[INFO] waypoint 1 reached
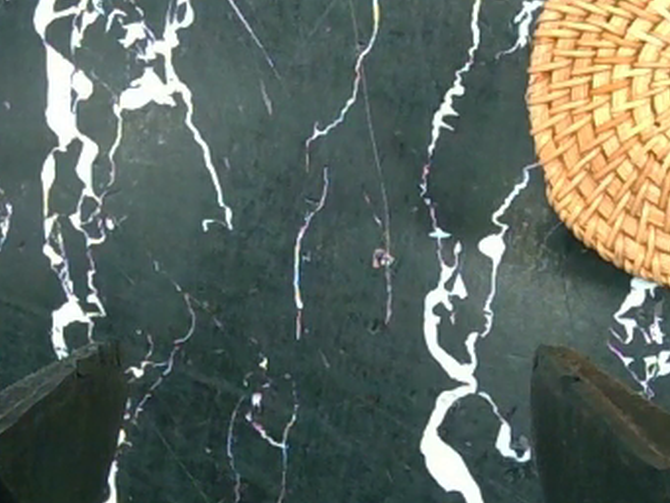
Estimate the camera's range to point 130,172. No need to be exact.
0.27 m

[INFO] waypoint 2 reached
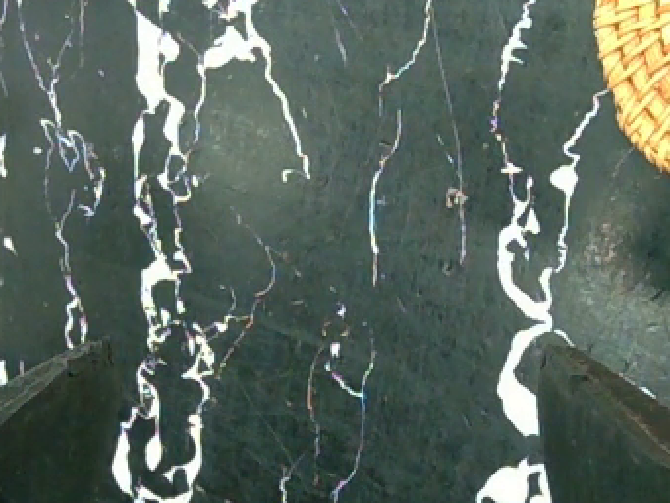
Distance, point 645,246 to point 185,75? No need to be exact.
0.15 m

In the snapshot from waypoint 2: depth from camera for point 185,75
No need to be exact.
0.28 m

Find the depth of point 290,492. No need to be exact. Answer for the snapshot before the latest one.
0.28 m

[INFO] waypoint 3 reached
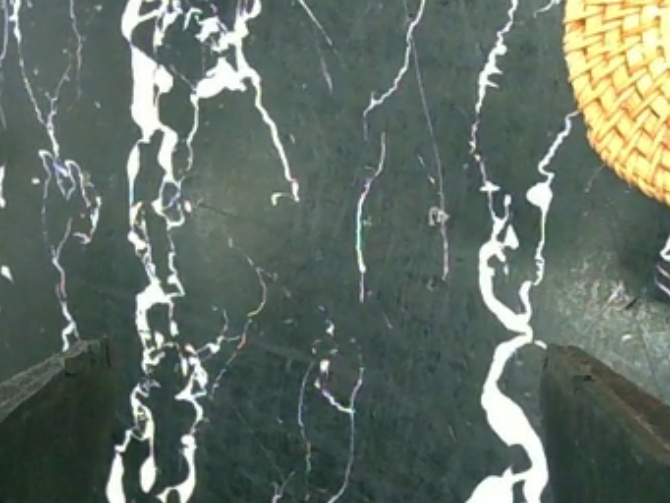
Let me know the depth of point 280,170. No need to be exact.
0.28 m

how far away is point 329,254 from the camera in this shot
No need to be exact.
0.28 m

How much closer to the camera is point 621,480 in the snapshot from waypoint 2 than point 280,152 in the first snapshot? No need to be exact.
0.15 m

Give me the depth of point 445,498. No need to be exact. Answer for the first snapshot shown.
0.26 m

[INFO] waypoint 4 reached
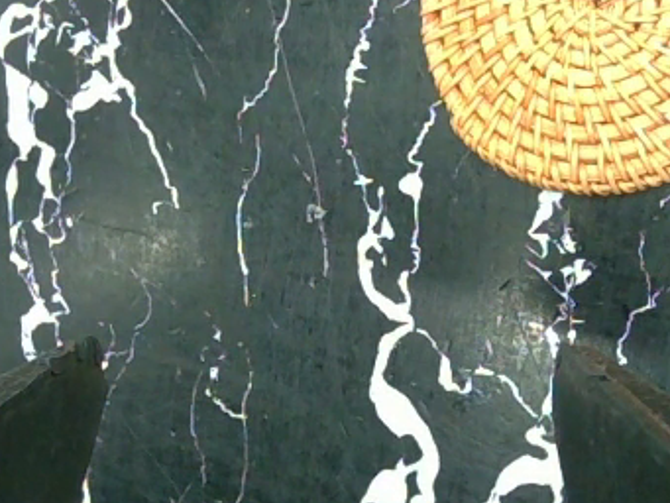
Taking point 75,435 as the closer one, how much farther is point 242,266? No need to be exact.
0.14 m

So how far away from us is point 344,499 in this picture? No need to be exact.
0.27 m

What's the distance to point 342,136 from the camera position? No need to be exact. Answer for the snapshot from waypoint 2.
0.26 m

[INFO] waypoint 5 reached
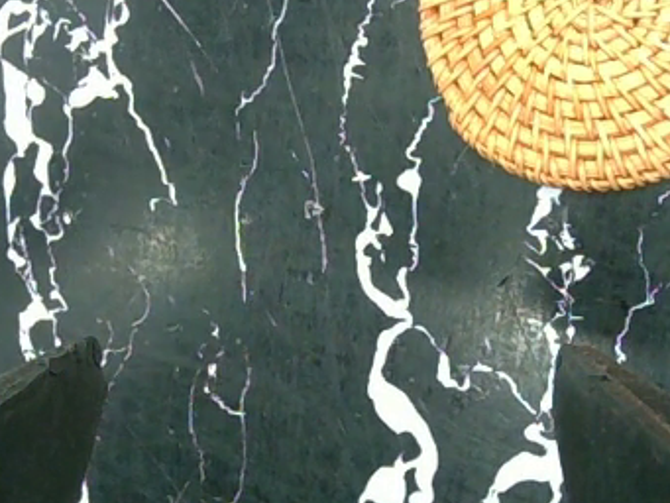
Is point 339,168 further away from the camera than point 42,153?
No

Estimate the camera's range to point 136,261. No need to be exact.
0.29 m

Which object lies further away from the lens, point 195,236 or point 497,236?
Point 195,236

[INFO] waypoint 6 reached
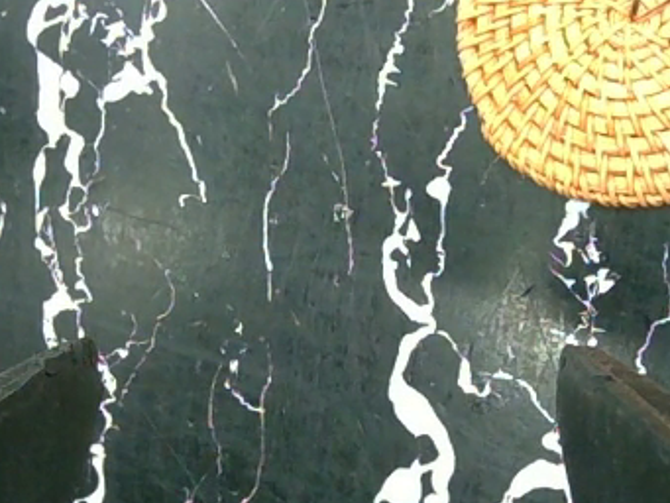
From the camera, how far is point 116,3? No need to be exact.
0.28 m

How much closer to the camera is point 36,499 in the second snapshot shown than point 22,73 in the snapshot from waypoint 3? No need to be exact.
0.21 m

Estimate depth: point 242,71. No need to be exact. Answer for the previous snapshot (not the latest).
0.26 m

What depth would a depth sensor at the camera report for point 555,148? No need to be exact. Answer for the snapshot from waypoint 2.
0.23 m

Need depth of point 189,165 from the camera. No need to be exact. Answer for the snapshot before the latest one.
0.28 m

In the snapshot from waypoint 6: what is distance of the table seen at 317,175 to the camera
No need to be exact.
0.27 m

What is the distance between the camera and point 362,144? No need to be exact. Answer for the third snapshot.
0.26 m

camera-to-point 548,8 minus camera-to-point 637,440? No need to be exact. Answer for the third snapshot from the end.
0.12 m

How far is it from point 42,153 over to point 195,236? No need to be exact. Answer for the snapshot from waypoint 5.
0.06 m

